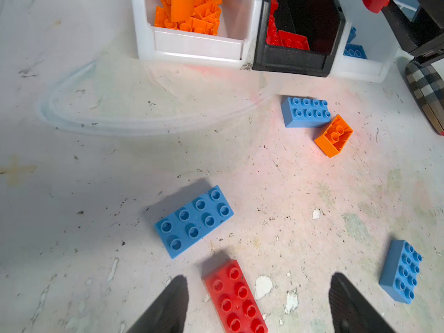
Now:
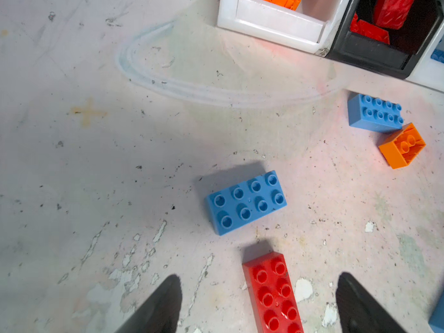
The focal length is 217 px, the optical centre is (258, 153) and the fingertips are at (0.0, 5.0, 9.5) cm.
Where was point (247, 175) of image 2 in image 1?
[194, 195]
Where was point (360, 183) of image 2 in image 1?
[302, 177]
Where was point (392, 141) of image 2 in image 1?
[323, 133]
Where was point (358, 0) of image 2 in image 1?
[267, 18]
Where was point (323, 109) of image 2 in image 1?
[259, 117]
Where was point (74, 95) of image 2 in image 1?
out of view
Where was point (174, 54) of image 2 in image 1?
[101, 94]
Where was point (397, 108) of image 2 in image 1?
[323, 104]
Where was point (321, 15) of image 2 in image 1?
[240, 33]
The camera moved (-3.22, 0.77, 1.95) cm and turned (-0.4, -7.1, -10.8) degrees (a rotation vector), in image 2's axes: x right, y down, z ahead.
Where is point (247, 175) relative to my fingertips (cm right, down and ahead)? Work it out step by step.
Same point in image 1: (194, 195)
Lens distortion: small
Without the rotation = (194, 195) rotated by (0.4, 7.1, 10.8) degrees = (216, 182)
Disparity in x = 216 - 247 = -31 px
Pixels from centre = 216 - 258 = -42 px
Depth = (focal length * move right - pixels from centre * move ahead) / disparity = (217 * (-3.22) - (-42) * 1.95) / (-31) = (-698.74 - (-81.9)) / (-31) = -616.84 / (-31) = 19.9 cm
Right of the camera = (x - centre x) * depth / focal length = (247 - 258) * 19.9 / 217 = -1.0 cm
Down from the camera = (y - centre y) * depth / focal length = (175 - 153) * 19.9 / 217 = 2.0 cm
Offset = (right, down, depth) - fingertips = (-1.0, 2.0, 19.9) - (0.0, 5.0, 9.5) = (-1.0, -3.0, 10.4) cm
Between the fingers? no
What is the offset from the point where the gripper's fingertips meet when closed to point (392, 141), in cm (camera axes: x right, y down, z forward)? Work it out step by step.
Same point in image 1: (323, 133)
Lens distortion: small
Without the rotation = (323, 133) rotated by (0.4, 7.1, 10.8) degrees = (356, 146)
Disparity in x = 356 - 392 = -36 px
Pixels from centre = 356 - 258 = 98 px
Depth = (focal length * move right - pixels from centre * move ahead) / disparity = (217 * (-3.22) - 98 * 1.95) / (-36) = (-698.74 - 191.1) / (-36) = -889.84 / (-36) = 24.7 cm
Right of the camera: about 15.4 cm
Down from the camera: about -1.4 cm
Offset = (right, down, depth) - fingertips = (15.4, -1.4, 24.7) - (0.0, 5.0, 9.5) = (15.4, -6.4, 15.2) cm
Between the fingers? no
